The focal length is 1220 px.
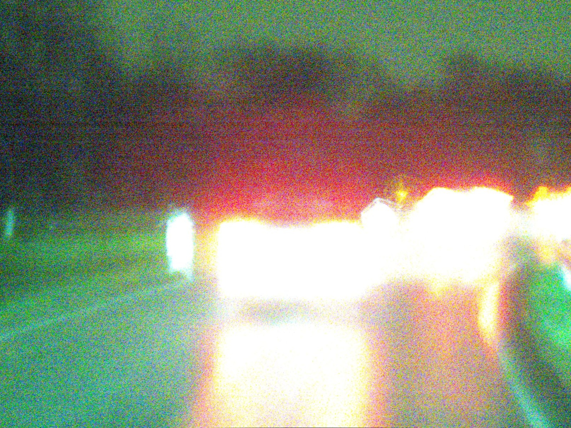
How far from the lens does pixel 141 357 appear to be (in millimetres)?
11293

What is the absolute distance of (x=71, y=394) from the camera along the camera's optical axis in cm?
924

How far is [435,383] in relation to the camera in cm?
1009

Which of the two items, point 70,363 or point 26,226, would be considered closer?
point 70,363

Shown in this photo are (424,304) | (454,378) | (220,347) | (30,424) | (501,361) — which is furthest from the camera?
(424,304)

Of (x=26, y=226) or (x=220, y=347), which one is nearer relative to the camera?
(x=220, y=347)

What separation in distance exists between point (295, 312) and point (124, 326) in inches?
76.8

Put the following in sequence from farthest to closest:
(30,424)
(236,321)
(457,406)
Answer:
(236,321)
(457,406)
(30,424)

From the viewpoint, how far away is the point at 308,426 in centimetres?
821

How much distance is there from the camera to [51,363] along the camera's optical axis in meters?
10.7

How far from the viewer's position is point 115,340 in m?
12.7

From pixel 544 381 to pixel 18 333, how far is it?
568 cm

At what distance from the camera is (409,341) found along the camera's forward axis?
1308cm

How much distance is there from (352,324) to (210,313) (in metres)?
1.65

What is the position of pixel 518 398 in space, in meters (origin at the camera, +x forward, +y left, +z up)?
(9.42, -1.80, -1.41)

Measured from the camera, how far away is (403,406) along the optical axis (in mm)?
9006

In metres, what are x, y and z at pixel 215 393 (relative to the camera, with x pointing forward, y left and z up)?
(9.40, 0.54, -1.37)

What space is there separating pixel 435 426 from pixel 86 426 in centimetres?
231

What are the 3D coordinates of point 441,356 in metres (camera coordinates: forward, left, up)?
(11.58, -1.48, -1.34)

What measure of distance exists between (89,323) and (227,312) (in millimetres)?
1643

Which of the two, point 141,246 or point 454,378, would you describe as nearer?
point 454,378

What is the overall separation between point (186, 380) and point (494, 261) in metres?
23.9

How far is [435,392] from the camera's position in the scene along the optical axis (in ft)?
31.7
